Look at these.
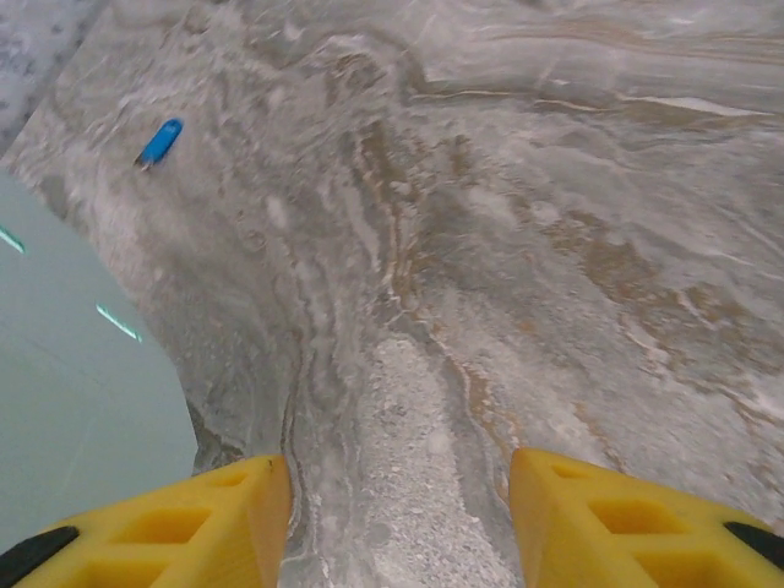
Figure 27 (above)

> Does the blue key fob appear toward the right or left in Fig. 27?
Left.
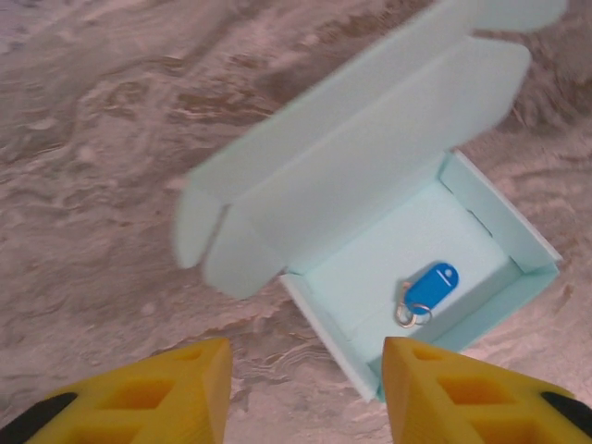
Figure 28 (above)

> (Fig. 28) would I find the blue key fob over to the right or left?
Right.
